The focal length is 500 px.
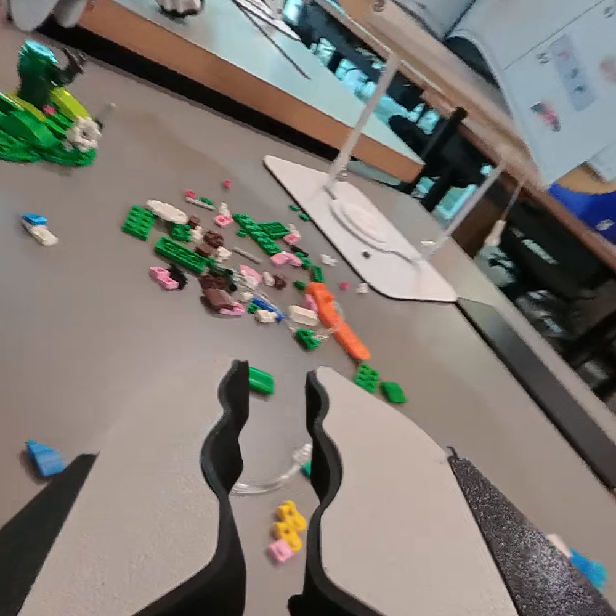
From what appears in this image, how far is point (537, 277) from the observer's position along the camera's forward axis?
269.0 cm

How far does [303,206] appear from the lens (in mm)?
527

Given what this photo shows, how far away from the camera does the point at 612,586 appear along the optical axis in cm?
31.1

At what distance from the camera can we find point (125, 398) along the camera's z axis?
0.699ft

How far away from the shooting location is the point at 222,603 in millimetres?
63

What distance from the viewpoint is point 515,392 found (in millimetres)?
478

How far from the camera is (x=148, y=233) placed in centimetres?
33.3

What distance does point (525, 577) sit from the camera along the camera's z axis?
0.219 feet
